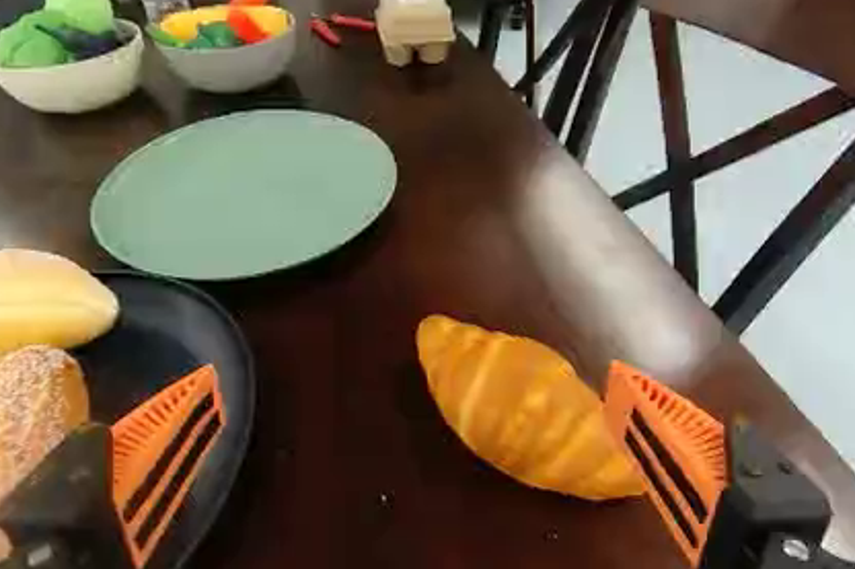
I need the length of the croissant at pixel (506, 393). I need it in m. Just the number. 0.132
Not the length, the width: how wide is the croissant at pixel (506, 393), in m? Just the number. 0.063
how far between the bowl at pixel (91, 85) and the croissant at pixel (506, 393)
I need it in m. Just the number. 0.498
